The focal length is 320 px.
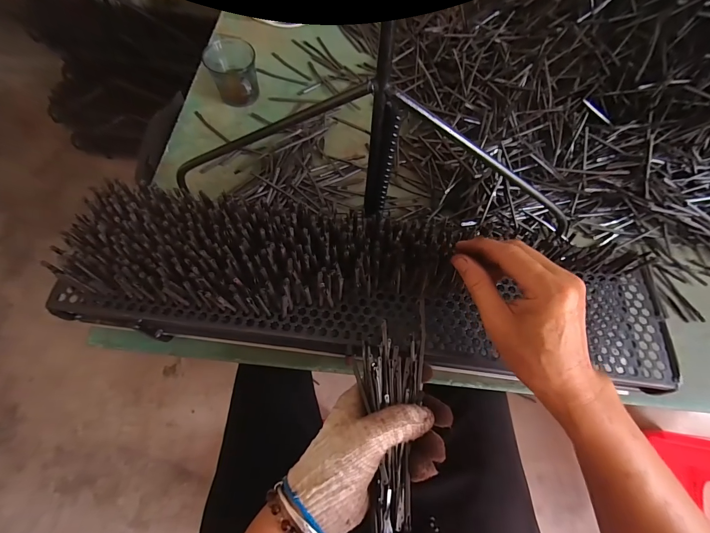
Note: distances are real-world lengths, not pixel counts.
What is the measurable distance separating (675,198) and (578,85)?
0.211 meters

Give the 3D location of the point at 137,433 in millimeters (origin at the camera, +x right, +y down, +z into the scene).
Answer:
(-582, 446, 867)

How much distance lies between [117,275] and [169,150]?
0.914 feet

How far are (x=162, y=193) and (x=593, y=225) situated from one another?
549mm

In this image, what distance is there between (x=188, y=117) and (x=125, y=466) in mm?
891

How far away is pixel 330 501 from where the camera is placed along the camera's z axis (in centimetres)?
22.4

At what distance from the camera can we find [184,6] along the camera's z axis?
1.074 metres

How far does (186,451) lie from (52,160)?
4.294ft

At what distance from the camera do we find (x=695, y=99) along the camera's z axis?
43.3 cm

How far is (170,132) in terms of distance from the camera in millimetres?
504

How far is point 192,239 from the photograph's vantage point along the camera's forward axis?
0.308 metres

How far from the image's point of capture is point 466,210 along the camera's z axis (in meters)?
0.438

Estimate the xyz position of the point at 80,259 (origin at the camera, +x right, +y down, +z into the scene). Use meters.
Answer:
(-0.254, -0.006, 0.300)

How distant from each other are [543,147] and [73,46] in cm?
126.6

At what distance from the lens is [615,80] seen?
18.97 inches

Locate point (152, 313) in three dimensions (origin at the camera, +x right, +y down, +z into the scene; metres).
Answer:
(-0.197, 0.045, 0.315)

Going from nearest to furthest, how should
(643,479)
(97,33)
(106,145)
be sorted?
(643,479)
(97,33)
(106,145)

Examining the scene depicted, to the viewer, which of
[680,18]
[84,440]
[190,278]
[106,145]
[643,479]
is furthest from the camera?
[106,145]

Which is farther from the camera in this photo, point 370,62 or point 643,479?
point 370,62

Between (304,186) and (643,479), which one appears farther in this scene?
(304,186)

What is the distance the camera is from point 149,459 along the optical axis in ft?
2.809

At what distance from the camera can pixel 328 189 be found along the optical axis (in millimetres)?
465

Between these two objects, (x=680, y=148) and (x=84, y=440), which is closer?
(x=680, y=148)
